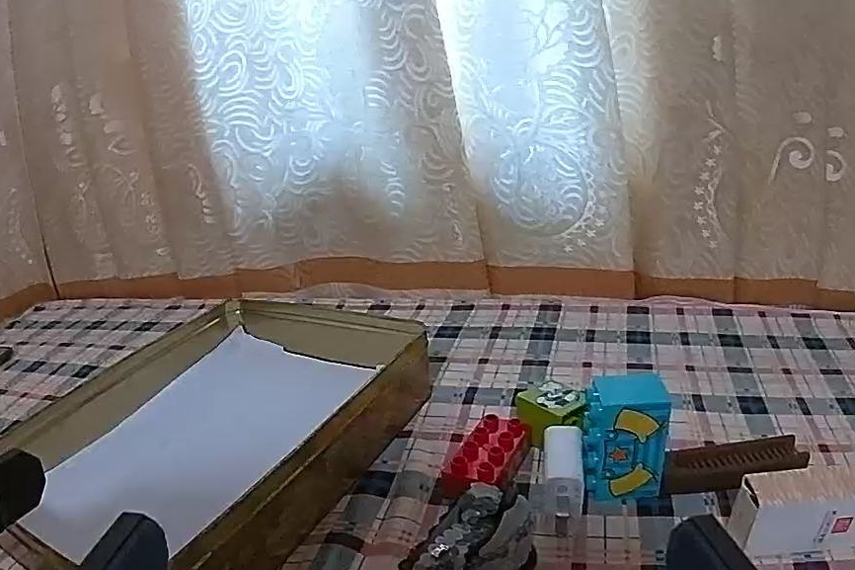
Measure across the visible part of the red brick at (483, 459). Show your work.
True size ≈ 3.6 cm
Edges: (461, 443), (510, 479)
Size in pixels = √((510 - 461)² + (479 - 443)²) = 61 px
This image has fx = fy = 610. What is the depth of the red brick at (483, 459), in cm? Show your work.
Depth = focal length · true size / size in pixels = 610 · 3.6 / 61 = 36.0 cm
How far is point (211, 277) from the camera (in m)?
0.68
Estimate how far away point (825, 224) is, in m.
0.48
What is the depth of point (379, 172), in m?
0.58
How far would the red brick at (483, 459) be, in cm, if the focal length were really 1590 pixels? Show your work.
Depth = focal length · true size / size in pixels = 1590 · 3.6 / 61 = 93.8 cm
